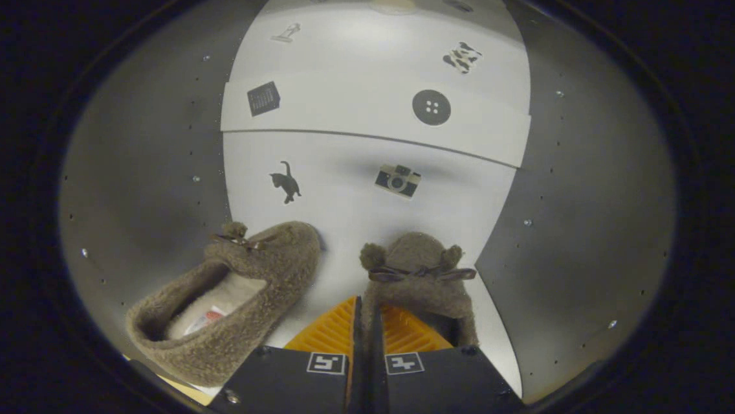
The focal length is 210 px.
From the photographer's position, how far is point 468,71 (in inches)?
5.92

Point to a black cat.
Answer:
(285, 182)

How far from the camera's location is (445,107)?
0.584 ft

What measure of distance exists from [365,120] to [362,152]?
0.040 meters

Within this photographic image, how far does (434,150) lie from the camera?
0.202 meters

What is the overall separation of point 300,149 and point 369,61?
0.133m

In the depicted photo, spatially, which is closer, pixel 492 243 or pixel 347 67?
pixel 347 67

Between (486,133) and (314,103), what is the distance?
0.182 meters

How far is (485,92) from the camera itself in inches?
6.34

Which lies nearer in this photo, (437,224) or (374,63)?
(374,63)

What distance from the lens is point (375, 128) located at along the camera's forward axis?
0.636ft

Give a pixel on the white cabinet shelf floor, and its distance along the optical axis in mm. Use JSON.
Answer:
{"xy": [345, 205], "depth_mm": 244}

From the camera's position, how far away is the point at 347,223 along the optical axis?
0.832ft

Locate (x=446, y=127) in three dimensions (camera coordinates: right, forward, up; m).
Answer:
(0.079, 0.186, 0.093)

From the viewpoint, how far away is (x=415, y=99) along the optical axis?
0.579ft

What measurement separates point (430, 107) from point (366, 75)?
0.241ft

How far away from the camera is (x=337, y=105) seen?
183 millimetres

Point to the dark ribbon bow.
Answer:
[389,275]

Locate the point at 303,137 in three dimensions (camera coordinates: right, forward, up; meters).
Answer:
(-0.068, 0.205, 0.085)

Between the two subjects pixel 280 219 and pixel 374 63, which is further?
pixel 280 219
